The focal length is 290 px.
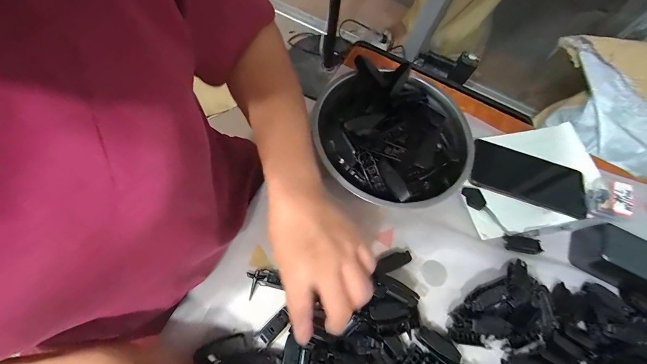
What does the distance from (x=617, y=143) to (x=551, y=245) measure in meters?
0.701

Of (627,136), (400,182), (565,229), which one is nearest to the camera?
(400,182)

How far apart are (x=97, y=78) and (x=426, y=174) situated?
0.309m

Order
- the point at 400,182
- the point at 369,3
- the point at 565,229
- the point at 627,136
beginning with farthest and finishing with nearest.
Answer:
the point at 369,3
the point at 627,136
the point at 565,229
the point at 400,182

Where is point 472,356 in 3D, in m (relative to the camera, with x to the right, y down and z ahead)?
(0.168, 0.198, 0.325)

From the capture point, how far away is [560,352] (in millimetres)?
321

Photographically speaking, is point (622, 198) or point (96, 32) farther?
point (622, 198)

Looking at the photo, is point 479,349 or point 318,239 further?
point 479,349

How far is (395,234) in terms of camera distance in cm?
36.1

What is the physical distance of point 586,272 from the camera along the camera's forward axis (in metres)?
0.372

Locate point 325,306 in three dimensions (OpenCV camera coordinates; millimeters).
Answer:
(2, 100, 231)

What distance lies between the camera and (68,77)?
0.473ft

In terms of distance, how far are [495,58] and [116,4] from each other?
1678 millimetres

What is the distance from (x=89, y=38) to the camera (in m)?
0.147

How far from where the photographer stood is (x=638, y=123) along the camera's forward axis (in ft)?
2.458

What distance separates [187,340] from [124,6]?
0.978 feet

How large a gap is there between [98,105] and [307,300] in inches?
7.51

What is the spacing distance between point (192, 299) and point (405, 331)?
23.4 cm

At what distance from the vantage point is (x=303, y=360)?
291 mm

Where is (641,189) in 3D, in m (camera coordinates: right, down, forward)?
(0.464, 0.011, 0.419)

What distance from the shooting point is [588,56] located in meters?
0.803

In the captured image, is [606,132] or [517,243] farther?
[606,132]

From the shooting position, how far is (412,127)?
0.358m
